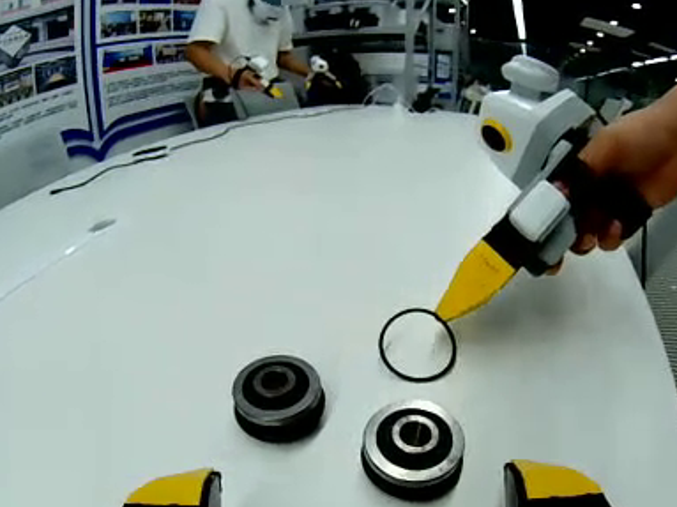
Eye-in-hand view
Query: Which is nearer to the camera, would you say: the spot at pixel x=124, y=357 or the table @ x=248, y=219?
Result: The spot at pixel x=124, y=357.
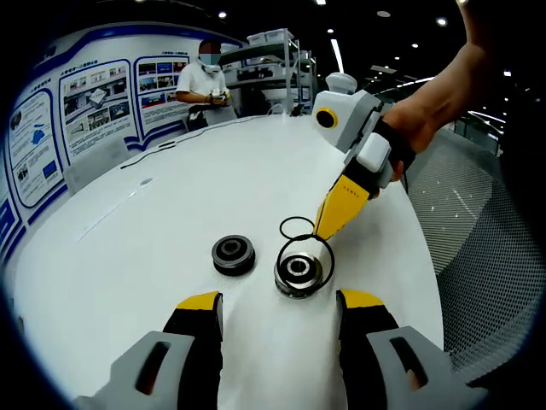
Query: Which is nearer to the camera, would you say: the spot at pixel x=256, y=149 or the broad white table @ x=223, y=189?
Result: The broad white table @ x=223, y=189.
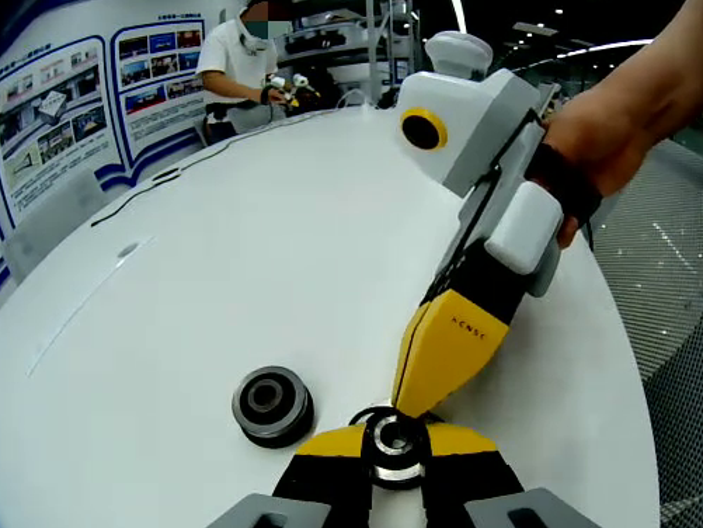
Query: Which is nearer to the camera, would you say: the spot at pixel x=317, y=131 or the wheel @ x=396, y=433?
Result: The wheel @ x=396, y=433.
